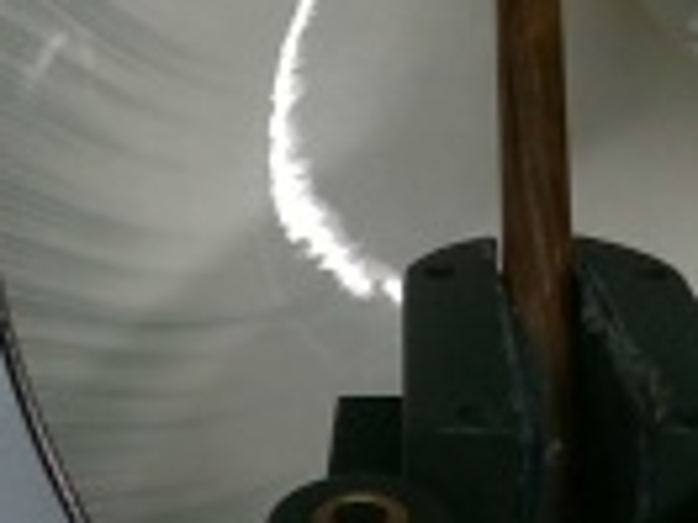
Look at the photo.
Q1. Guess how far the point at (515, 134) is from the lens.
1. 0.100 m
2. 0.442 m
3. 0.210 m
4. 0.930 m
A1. 1. 0.100 m

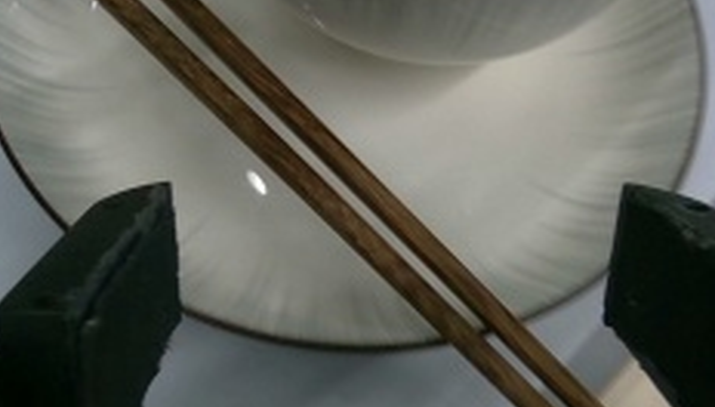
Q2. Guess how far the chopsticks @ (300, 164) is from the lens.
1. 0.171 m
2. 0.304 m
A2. 1. 0.171 m

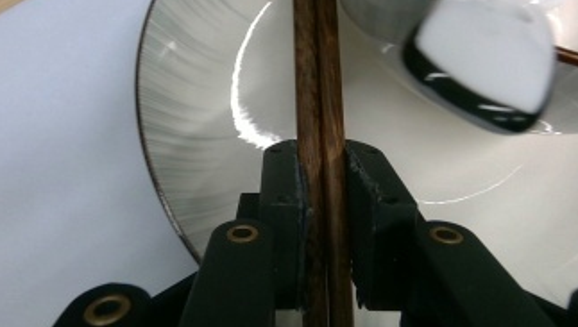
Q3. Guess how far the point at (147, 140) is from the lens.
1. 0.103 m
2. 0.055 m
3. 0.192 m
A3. 1. 0.103 m

